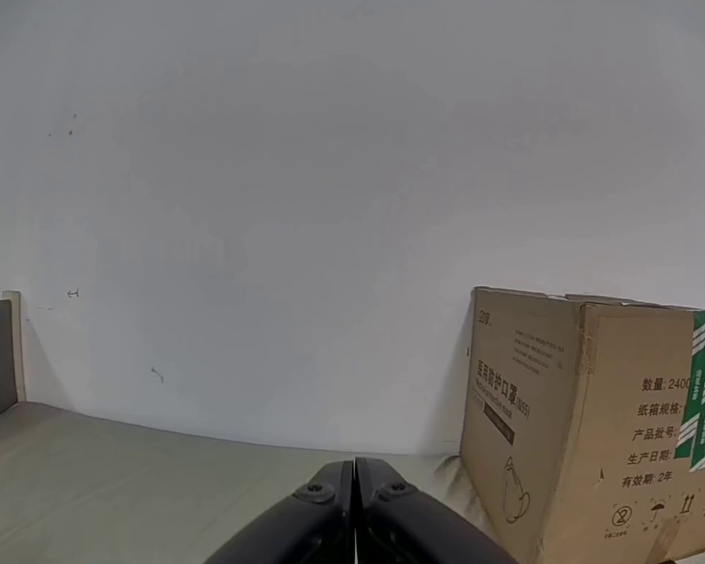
The scene depth at point (111, 284) is 114.9 cm.
The camera's distance to point (690, 516) comes out to 50.6 cm.
The estimated distance from point (350, 81) to point (690, 516) is 135.9 cm.
Looking through the camera, point (150, 212) is about 114.1 cm away.
The camera is separated from point (189, 243) by 114.0 cm.
From the lens, point (196, 163) is about 113.4 cm away.
From the lens, point (387, 266) is about 112.6 cm away.
